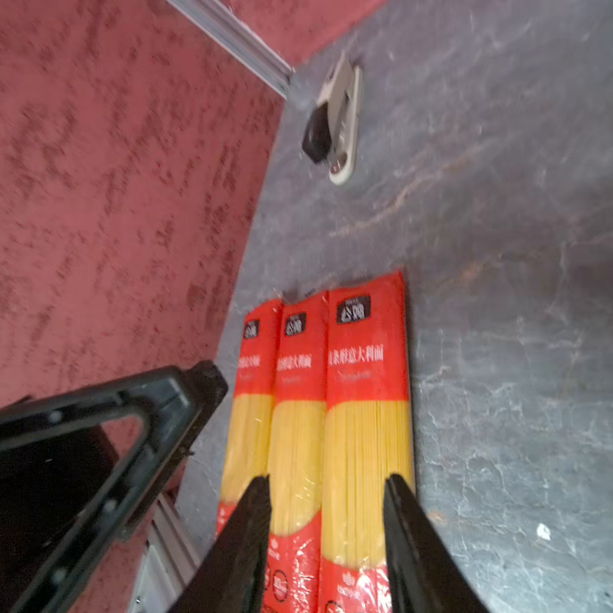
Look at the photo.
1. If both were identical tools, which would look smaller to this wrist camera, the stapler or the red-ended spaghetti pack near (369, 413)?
the stapler
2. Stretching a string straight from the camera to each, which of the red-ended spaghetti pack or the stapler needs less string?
the red-ended spaghetti pack
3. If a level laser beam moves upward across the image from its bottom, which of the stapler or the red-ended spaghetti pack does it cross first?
the red-ended spaghetti pack
